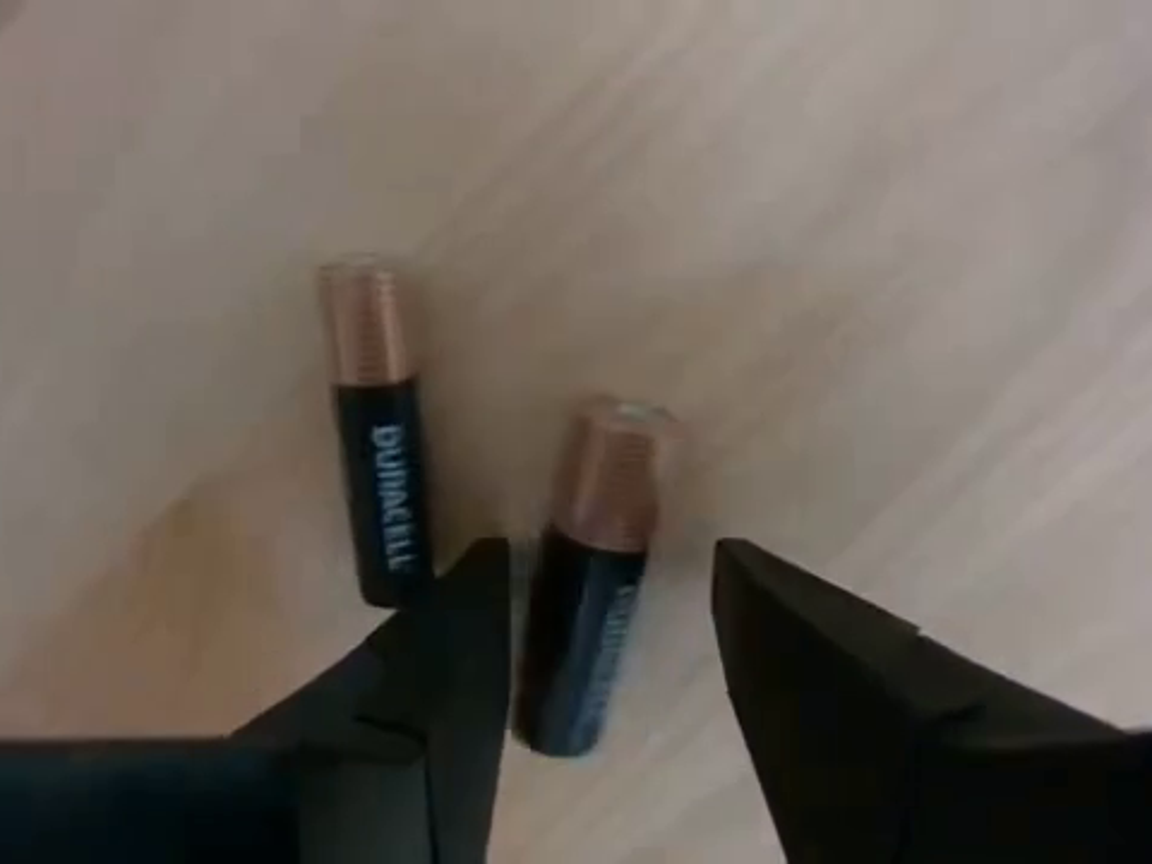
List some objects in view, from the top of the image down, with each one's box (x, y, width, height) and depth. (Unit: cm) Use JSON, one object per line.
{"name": "black and copper battery", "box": [317, 257, 117, 350], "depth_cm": 8.9}
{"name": "black and copper battery", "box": [514, 396, 165, 360], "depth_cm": 9.8}

